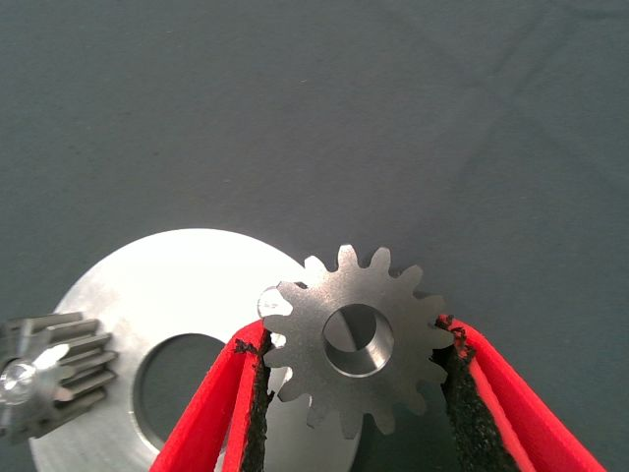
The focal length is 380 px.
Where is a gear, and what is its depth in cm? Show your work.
Pixel: (374, 376)
Edge pixels: (266, 364), (433, 322)
Span in pixels = sqrt((433 - 266)^2 + (364 - 322)^2) = 172 px
Real span ≈ 3.6 cm
Depth = focal length * real span / span in pixels = 380 * 3.6 / 172 = 8.0 cm
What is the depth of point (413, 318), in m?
0.078
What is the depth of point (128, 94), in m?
0.177
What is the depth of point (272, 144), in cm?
17.3
